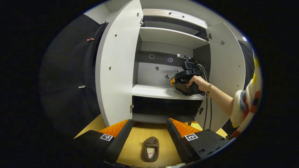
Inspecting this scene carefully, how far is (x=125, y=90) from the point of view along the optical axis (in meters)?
0.121

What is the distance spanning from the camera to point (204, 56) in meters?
0.171

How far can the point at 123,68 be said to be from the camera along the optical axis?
0.102 m

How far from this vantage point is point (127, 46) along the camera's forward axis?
99 millimetres

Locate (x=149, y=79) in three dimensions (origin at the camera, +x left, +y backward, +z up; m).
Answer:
(-0.001, -0.268, 0.022)

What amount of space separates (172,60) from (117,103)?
24.4 centimetres

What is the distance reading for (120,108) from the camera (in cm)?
10.4

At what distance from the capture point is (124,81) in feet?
0.363

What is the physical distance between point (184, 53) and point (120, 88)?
10.62 inches

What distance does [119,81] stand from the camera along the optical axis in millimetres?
94

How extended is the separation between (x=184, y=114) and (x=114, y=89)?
218 mm

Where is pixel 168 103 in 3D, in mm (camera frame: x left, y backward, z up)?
(-75, -273, -79)

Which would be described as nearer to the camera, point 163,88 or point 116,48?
point 116,48

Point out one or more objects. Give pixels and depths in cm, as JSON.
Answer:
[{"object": "shelf", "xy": [161, 92], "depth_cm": 19.1}, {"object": "wood floor", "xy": [137, 139], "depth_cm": 14.4}, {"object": "shoe cabinet", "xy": [168, 35], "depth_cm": 16.9}]

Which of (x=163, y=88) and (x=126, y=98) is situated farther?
(x=163, y=88)

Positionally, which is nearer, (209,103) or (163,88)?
(209,103)

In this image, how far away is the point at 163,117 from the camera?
187 millimetres

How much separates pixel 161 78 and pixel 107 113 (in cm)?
22.6
